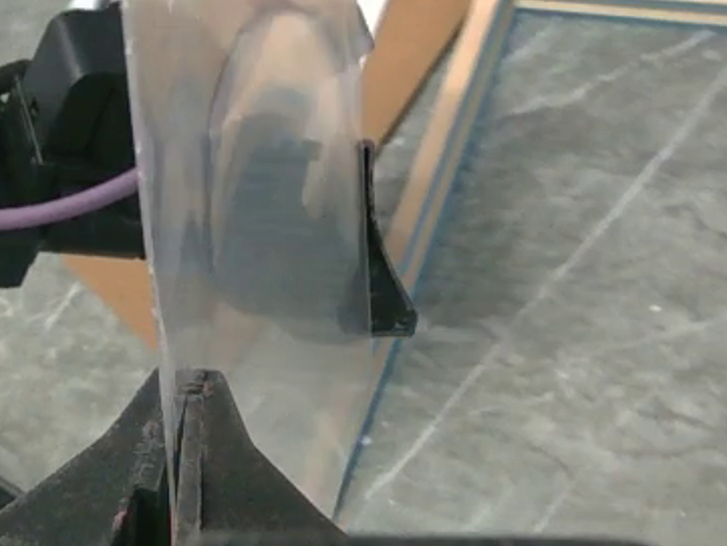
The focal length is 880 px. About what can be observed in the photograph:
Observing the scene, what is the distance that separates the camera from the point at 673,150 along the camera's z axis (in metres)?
0.482

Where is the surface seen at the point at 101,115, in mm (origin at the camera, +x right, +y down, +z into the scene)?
(-99, -60, 320)

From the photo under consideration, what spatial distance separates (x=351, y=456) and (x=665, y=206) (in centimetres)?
21.7

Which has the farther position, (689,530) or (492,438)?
(492,438)

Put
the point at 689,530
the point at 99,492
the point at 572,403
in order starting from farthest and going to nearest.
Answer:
the point at 572,403 → the point at 689,530 → the point at 99,492

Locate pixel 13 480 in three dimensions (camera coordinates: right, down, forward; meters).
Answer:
(-0.265, 0.157, 0.627)

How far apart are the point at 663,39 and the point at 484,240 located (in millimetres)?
142

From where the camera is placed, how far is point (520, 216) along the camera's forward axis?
50.9cm

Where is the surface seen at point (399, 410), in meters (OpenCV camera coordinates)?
(0.018, 0.078, 0.512)

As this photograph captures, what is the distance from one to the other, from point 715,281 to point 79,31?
32.5 cm

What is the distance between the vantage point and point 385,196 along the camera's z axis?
1.796 ft

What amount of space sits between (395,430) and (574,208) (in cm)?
15.7

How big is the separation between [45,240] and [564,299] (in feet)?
0.905

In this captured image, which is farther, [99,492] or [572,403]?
[572,403]

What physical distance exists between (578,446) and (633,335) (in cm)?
6.2

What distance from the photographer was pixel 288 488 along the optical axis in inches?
3.52

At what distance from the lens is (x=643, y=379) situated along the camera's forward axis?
0.461m

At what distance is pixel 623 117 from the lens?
49.7cm

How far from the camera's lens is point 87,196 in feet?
1.101

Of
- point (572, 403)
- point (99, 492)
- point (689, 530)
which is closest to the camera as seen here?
point (99, 492)

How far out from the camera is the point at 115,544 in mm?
71

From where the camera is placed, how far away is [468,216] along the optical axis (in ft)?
1.713
